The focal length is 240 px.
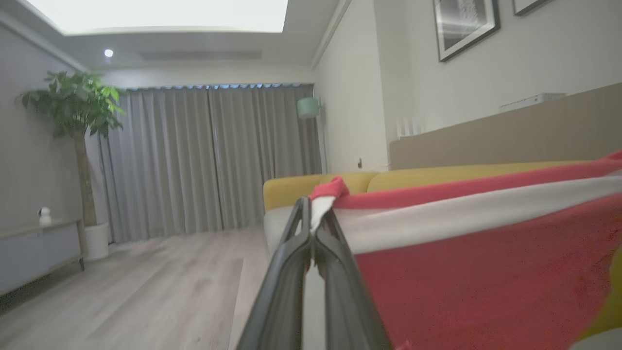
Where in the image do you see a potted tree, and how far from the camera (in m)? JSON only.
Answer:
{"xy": [77, 121], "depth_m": 2.316}

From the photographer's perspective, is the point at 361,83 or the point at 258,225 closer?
the point at 361,83

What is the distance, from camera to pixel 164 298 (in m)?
1.502

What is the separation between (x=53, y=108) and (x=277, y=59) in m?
2.557

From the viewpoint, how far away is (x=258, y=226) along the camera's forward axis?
11.029 ft

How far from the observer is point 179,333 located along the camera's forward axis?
44.61 inches

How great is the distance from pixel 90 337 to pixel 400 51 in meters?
2.635

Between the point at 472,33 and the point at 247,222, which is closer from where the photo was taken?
the point at 472,33

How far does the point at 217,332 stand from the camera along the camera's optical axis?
3.679 feet

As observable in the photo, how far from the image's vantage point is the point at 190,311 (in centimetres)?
132.4

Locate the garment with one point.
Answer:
(476, 272)

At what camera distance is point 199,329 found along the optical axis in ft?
3.794

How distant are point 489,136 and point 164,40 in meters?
3.201

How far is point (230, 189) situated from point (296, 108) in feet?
4.900

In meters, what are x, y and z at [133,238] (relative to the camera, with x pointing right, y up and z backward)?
(-2.411, -0.719, -3.156)

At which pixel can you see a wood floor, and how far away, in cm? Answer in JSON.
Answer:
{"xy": [146, 291], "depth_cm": 160.9}

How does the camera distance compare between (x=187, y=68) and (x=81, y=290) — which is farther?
(x=187, y=68)

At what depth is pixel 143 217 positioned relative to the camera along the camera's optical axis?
3188mm

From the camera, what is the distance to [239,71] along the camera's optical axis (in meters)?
3.355

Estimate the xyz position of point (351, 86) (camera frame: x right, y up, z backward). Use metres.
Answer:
(0.388, 0.977, -2.335)
